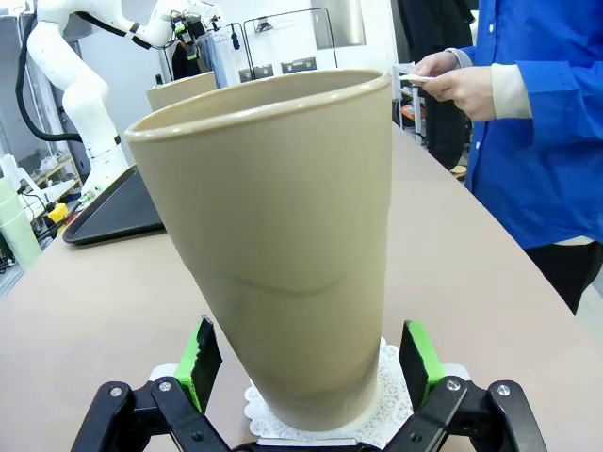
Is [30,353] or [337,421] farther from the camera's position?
[30,353]

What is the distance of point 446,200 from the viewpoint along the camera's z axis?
0.335 metres

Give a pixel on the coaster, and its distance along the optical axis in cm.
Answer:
(392, 395), 16.7 cm

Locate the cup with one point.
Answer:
(282, 235)

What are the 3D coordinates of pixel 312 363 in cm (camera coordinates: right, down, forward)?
(0.2, 4.4, 11.3)

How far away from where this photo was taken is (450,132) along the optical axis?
2.162 metres

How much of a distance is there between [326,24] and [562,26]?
394.0cm

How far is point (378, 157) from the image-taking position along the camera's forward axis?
0.083 m

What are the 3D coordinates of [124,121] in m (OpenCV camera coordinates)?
(-2.343, -1.471, 3.821)

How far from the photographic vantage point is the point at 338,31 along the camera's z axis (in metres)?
3.595

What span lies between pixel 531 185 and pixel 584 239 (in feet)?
0.400

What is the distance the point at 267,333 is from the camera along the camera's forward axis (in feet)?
0.333

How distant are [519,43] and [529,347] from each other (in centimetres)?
41.7

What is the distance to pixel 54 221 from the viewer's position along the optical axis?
79.2cm

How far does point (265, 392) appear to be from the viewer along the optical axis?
13.9cm

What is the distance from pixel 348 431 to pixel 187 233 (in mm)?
131

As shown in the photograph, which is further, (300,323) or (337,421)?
(337,421)

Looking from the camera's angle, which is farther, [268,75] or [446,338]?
[268,75]

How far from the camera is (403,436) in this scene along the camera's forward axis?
7.0 cm
